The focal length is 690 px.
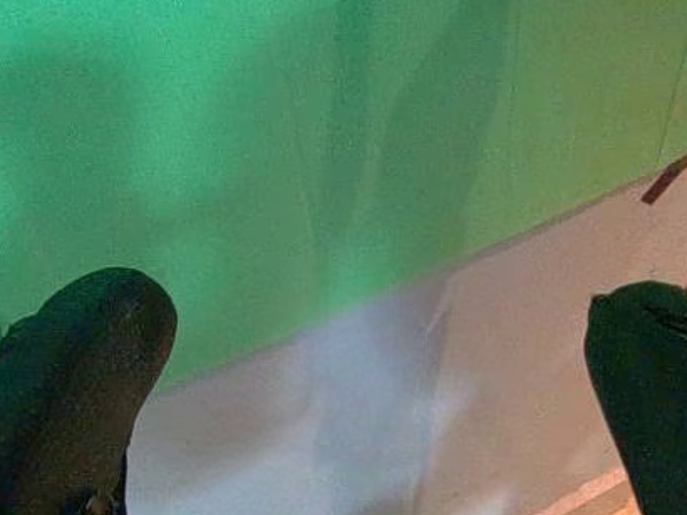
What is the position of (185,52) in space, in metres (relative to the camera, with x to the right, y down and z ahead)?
(-0.060, -0.077, 0.256)

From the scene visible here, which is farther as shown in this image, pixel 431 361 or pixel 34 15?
pixel 431 361

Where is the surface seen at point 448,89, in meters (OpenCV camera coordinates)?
(0.049, -0.079, 0.326)

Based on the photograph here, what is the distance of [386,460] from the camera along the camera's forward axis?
53.7cm

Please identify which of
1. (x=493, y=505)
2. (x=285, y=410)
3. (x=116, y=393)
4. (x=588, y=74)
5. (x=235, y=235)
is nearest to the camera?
(x=116, y=393)

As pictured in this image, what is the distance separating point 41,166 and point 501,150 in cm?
23.1

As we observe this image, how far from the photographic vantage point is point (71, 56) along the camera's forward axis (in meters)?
0.237

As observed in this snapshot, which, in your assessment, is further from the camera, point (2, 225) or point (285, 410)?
point (285, 410)

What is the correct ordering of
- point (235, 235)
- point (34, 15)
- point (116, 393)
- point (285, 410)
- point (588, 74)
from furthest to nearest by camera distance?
point (285, 410), point (588, 74), point (235, 235), point (34, 15), point (116, 393)

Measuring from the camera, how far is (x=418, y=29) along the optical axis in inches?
11.73

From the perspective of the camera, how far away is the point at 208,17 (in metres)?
0.252

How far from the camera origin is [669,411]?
0.271ft

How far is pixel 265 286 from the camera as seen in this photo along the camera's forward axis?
13.75 inches

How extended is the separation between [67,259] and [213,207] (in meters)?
0.066

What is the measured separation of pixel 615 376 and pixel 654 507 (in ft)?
0.060

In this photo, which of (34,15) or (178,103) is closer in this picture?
(34,15)

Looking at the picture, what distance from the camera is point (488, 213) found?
15.66 inches

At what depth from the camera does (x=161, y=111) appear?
0.265 meters

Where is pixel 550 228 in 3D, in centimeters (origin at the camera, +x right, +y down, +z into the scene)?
(13.0, -1.8, 43.9)

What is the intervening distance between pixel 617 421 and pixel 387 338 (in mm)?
338

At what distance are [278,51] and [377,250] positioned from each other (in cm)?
13.4

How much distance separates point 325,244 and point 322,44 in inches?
4.20

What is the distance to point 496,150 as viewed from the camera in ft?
1.207
